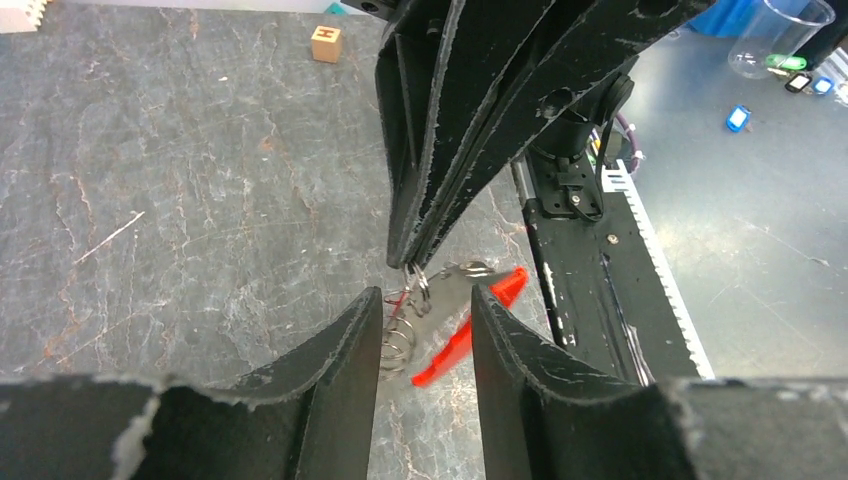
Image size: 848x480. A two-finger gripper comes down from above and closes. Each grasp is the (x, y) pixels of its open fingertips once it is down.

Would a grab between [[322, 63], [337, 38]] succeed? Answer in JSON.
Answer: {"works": true}

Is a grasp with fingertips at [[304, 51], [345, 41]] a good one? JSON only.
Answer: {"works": true}

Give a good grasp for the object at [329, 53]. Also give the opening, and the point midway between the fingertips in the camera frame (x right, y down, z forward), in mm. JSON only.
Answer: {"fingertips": [[308, 46], [348, 54]], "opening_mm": 51, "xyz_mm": [-130, -243, 548]}

